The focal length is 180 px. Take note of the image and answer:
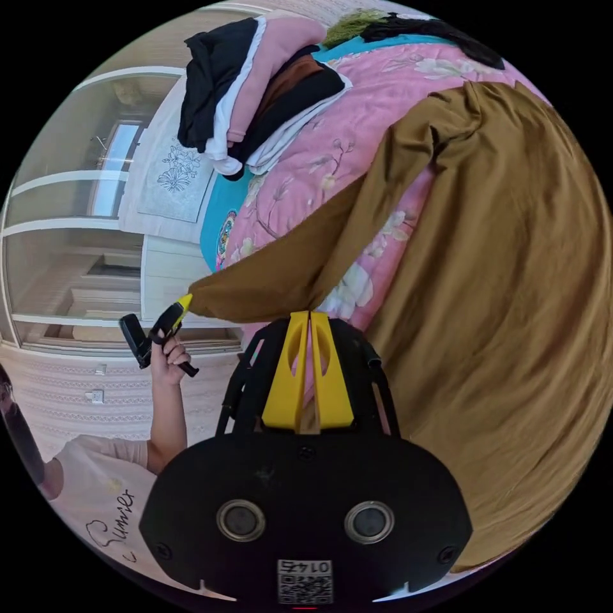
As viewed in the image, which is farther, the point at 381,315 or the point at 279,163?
the point at 279,163

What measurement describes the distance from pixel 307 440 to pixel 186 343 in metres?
1.751

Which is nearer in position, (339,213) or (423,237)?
(423,237)

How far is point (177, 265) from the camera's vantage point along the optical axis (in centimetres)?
94.8

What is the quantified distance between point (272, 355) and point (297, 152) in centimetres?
36.0

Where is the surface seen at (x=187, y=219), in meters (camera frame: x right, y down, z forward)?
(-0.612, -0.470, 0.724)

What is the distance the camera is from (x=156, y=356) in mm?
255

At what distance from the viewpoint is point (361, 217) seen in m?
0.144

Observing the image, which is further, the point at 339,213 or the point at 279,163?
the point at 279,163

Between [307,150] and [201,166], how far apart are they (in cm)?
75.8

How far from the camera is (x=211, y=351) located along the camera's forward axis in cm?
147.1

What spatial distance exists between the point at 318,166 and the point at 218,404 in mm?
1391

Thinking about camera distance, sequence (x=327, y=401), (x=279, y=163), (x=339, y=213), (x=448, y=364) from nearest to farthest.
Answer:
(x=327, y=401), (x=448, y=364), (x=339, y=213), (x=279, y=163)

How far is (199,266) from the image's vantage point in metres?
1.047

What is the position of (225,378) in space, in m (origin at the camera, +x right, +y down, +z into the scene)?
(-0.672, 0.534, 1.315)

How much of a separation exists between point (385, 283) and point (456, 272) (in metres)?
0.062

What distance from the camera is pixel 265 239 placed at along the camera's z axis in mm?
299

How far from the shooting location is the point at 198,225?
0.770 m

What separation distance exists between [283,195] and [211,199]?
0.690m

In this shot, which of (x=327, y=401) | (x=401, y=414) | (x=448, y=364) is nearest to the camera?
(x=327, y=401)

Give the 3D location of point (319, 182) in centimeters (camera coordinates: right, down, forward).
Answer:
(1.6, -17.7, 20.9)

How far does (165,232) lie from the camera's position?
0.698 metres

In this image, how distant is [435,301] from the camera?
0.119 metres
